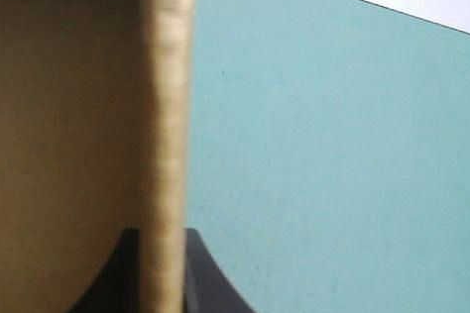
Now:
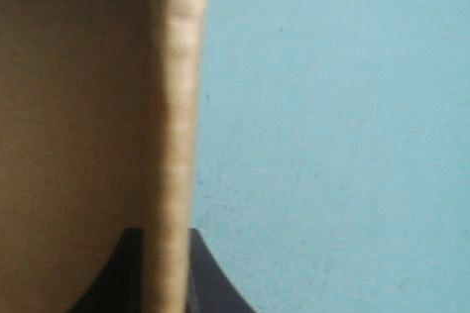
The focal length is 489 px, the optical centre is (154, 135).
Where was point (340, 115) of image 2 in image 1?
[264, 139]
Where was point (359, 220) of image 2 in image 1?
[284, 227]
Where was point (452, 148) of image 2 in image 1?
[360, 164]
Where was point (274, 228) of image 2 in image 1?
[211, 235]
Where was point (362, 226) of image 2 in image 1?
[286, 232]
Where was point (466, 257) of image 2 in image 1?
[378, 256]
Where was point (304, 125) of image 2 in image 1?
[234, 148]
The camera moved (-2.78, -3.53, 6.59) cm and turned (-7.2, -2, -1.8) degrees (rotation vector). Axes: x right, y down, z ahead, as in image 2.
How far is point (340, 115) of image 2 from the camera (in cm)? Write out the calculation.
In image 1: (264, 139)
Lens distortion: small
Without the rotation = (264, 139) rotated by (7.2, 2, 1.8) degrees = (284, 81)
Disparity in x = 284 − 340 = -56 px
Pixels from centre = 284 − 154 = 130 px
Depth = (focal length × move right − pixels from centre × move ahead) ÷ disparity = (489 × (-2.78) − 130 × 6.59) ÷ (-56) = (-1359.42 − 856.7) ÷ (-56) = -2216.12 ÷ (-56) = 39.6 cm
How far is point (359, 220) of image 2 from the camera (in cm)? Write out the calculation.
In image 1: (284, 227)
Lens distortion: small
Without the rotation = (284, 227) rotated by (7.2, 2, 1.8) degrees = (298, 169)
Disparity in x = 298 − 359 = -61 px
Pixels from centre = 298 − 154 = 144 px
Depth = (focal length × move right − pixels from centre × move ahead) ÷ disparity = (489 × (-2.78) − 144 × 6.59) ÷ (-61) = (-1359.42 − 948.96) ÷ (-61) = -2308.38 ÷ (-61) = 37.8 cm
